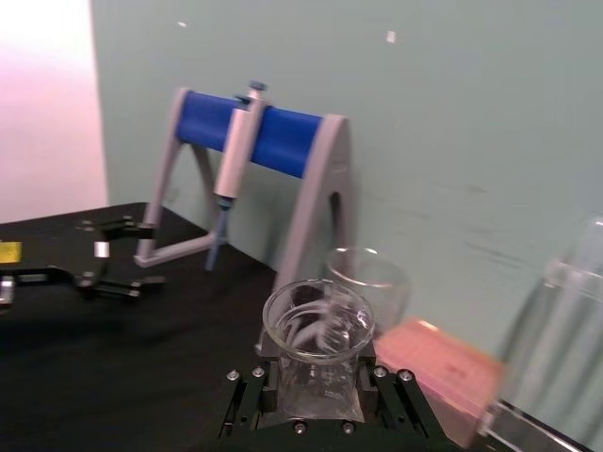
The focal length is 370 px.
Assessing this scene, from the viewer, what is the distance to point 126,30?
0.79 meters

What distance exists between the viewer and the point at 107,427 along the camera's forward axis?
32.2 centimetres

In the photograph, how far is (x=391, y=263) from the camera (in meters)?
0.44

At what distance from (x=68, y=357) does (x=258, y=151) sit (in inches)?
12.04

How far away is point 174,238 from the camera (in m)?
0.69

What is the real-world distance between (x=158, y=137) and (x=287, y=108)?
38.5 centimetres

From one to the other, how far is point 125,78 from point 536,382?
3.049 ft

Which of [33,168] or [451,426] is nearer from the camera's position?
[451,426]

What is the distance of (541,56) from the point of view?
32.3 centimetres

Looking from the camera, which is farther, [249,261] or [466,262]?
[249,261]

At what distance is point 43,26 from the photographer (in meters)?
0.82

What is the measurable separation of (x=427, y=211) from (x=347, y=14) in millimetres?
253

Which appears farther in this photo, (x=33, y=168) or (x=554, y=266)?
(x=33, y=168)

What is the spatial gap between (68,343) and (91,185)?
28.41 inches

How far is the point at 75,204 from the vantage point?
1002mm

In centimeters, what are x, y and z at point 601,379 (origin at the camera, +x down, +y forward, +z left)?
(14.2, 34.1, -27.9)

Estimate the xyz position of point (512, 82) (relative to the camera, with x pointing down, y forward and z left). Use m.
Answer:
(-0.134, 0.342, -0.198)

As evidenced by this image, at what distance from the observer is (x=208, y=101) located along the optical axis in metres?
0.50

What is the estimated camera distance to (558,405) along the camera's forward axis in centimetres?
37.0

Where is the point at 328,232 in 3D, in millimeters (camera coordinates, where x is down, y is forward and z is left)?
(8, 530, -41)

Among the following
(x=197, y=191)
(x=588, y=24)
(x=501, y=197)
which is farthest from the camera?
(x=197, y=191)

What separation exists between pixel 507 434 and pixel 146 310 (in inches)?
17.01

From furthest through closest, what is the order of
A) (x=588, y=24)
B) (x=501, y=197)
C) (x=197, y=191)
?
(x=197, y=191)
(x=501, y=197)
(x=588, y=24)
